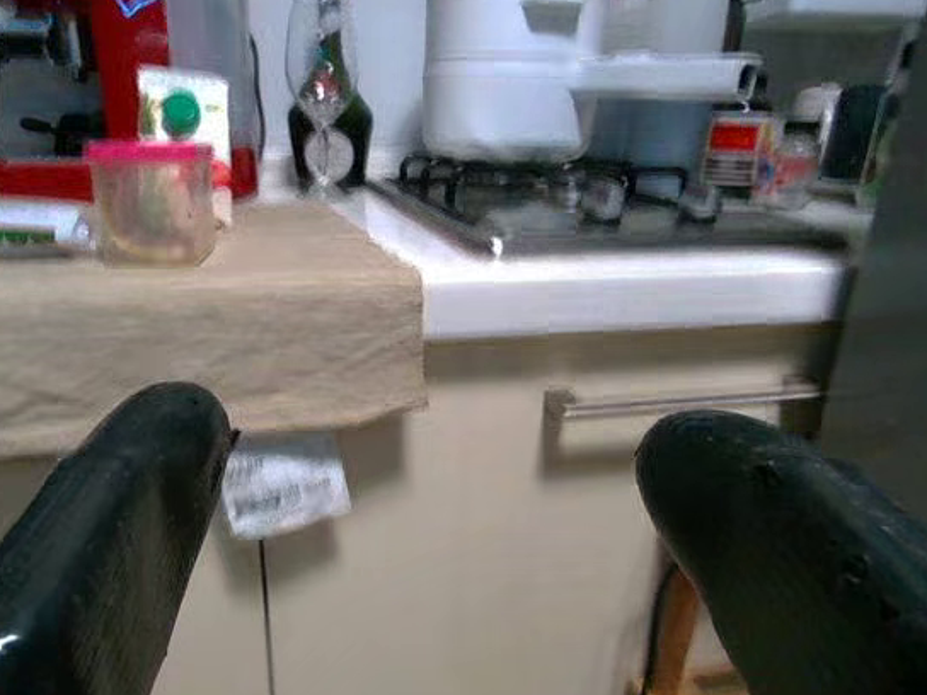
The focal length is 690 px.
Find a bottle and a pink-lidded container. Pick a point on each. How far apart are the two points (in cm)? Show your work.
Bottle: at (348, 137), depth ≈ 78.0 cm
Pink-lidded container: at (152, 188), depth ≈ 38.5 cm
Offset across the image ≈ 18.6 cm
Depth offset = 78.0 − 38.5 = 39.5 cm
Straight-line distance = √(offset across the image² + depth offset²) = √(18.6² + 39.5²) = 43.7 cm
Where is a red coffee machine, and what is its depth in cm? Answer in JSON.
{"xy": [106, 14], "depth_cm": 61.6}
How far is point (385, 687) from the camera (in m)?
0.523
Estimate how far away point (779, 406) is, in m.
0.479
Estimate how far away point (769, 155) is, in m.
0.754
